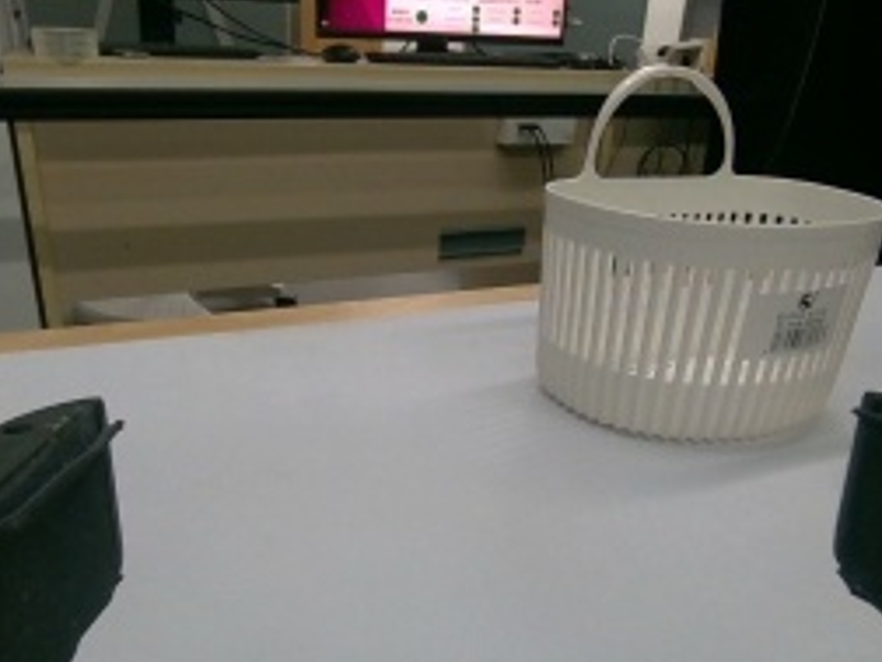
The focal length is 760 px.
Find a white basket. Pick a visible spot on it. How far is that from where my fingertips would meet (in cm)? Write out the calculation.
Where the fingertips would meet: at (461, 428), depth: about 11.4 cm
White basket: at (708, 271), depth: about 30.5 cm
Forward = object depth - fingertip depth = 30.5 - 11.4 = 19.1 cm
Right of the fingertips: about 11.6 cm
Down from the fingertips: about -5.0 cm
Total distance = sqrt(forward^2 + right^2 + down^2) = sqrt(19.1^2 + 11.6^2 + (-5.0)^2) = 22.9 cm
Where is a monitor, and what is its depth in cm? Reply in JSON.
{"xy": [428, 1], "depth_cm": 174.1}
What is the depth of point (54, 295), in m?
1.405
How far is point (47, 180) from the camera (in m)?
1.323
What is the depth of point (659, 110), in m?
1.346
